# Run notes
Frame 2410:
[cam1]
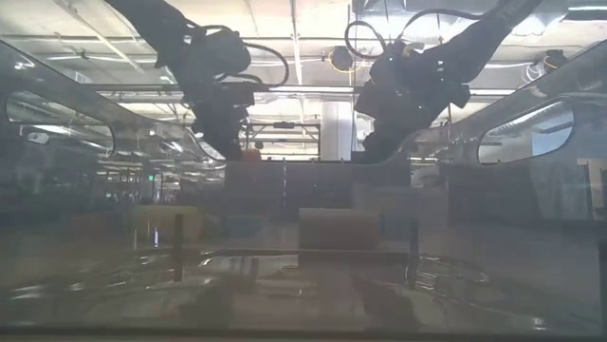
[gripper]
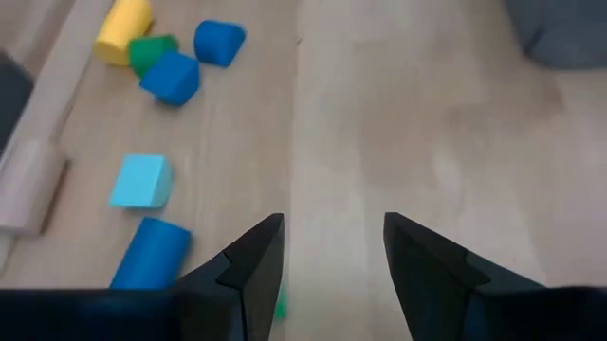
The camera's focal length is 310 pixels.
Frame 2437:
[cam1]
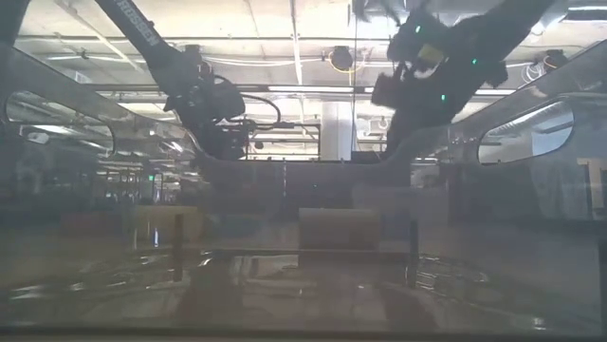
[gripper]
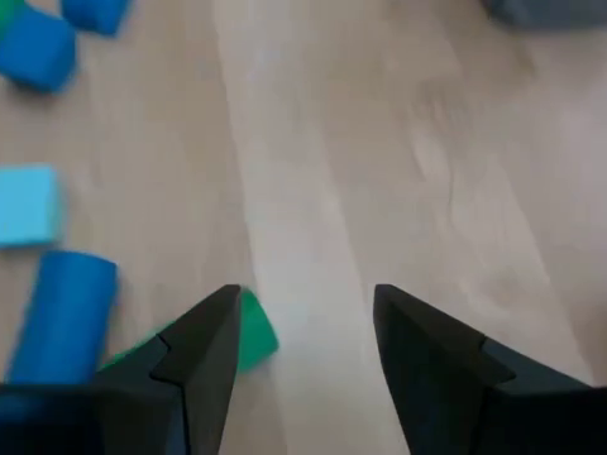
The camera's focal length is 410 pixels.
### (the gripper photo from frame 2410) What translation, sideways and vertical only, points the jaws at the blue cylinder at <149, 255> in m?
left by 0.10 / down by 0.05

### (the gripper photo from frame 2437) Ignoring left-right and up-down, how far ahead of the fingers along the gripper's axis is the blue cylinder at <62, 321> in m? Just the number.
0.03

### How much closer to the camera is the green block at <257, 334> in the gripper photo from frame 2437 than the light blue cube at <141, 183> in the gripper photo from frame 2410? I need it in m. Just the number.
0.04

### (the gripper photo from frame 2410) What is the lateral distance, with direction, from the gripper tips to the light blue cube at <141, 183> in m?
left by 0.12

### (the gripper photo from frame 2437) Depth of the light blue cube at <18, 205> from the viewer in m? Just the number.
0.17

